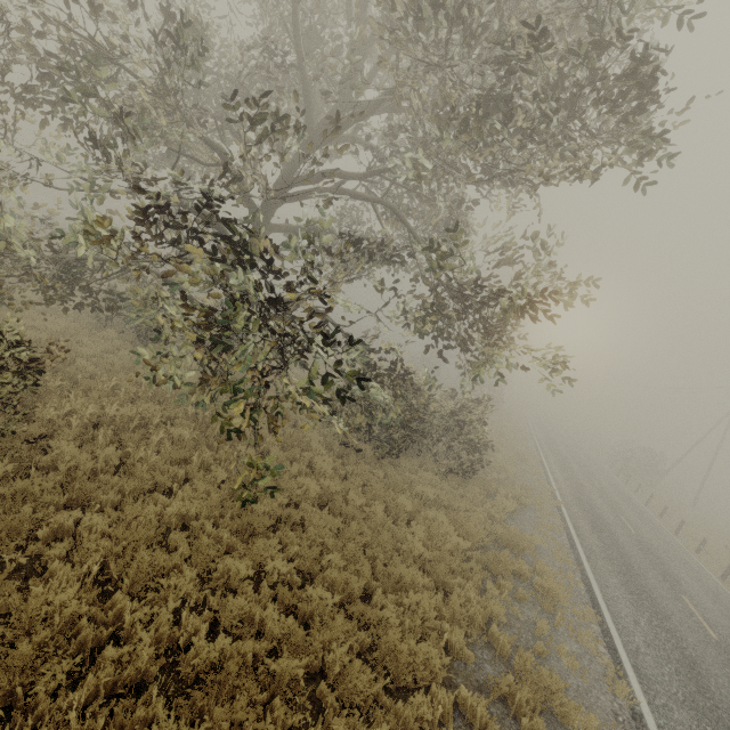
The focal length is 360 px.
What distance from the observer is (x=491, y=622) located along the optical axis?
7797 millimetres

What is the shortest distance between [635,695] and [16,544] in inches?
450

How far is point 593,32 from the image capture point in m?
5.41

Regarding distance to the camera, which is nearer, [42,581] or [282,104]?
[42,581]

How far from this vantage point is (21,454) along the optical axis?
6367 mm

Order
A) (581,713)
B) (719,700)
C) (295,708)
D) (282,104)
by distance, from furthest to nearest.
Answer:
(282,104) > (719,700) > (581,713) > (295,708)

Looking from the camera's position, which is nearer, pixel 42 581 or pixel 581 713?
pixel 42 581

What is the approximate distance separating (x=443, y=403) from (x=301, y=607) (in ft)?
33.4

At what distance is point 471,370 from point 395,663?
21.4ft

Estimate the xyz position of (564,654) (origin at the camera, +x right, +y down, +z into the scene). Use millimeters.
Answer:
(4184, 6078, 7672)

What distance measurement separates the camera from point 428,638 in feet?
21.5

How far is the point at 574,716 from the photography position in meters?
6.01

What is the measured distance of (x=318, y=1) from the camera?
971cm

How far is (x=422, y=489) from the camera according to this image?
38.7 feet

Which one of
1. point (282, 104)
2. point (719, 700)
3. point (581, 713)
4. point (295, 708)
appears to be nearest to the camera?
point (295, 708)

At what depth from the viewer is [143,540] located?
5707mm

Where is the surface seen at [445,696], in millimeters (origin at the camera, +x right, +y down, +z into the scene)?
(1182, 4872, 5367)

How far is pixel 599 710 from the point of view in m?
6.77

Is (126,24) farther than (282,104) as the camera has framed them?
No

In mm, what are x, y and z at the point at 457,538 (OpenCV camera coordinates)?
(2435, 4557, 9562)

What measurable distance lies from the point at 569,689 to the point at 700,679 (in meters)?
4.55

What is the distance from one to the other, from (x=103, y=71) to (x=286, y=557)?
362 inches
